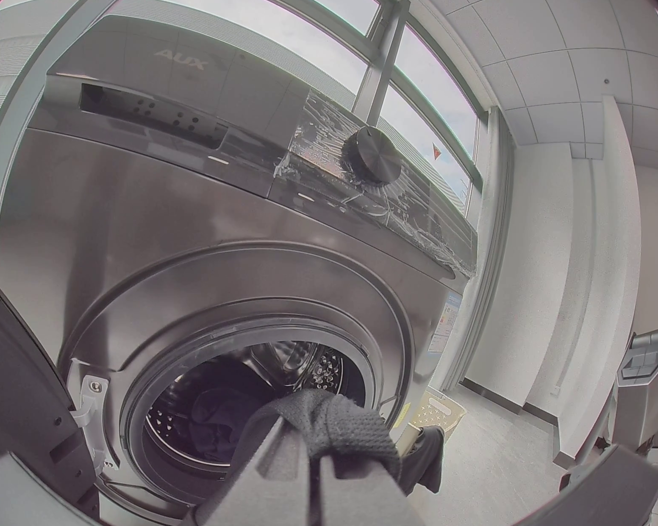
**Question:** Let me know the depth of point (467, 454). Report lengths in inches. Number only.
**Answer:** 32

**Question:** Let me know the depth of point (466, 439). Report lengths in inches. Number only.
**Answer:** 38

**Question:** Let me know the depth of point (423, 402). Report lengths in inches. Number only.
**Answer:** 32

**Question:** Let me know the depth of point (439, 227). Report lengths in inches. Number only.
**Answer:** 11

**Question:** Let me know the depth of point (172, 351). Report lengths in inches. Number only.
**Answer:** 6

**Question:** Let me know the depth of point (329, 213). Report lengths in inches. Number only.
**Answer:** 8

